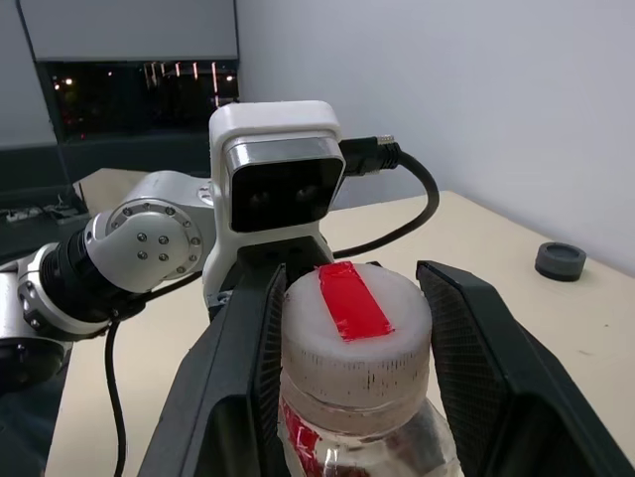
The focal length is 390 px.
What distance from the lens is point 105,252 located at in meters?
0.225

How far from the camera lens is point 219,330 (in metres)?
0.070

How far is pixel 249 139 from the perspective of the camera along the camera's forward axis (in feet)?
0.429

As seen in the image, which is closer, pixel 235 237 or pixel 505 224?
pixel 235 237

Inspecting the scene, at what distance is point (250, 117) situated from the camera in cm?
13.3

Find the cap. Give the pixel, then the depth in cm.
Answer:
[355,334], 8.2 cm

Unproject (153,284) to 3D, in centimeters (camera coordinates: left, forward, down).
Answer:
(9.9, 24.4, 2.8)

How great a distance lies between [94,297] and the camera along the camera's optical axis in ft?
0.786

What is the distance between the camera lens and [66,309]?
24.4 centimetres

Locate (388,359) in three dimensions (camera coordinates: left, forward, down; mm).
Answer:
(-16, 78, 24)

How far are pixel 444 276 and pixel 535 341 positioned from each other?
0.075 feet

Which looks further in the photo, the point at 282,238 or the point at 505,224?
the point at 505,224

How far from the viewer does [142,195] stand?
0.751 feet

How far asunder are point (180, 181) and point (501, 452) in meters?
0.228

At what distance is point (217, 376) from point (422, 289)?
58 mm

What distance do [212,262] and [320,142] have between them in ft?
0.248

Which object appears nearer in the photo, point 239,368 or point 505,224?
point 239,368

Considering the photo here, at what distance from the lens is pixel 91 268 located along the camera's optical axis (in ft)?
0.758
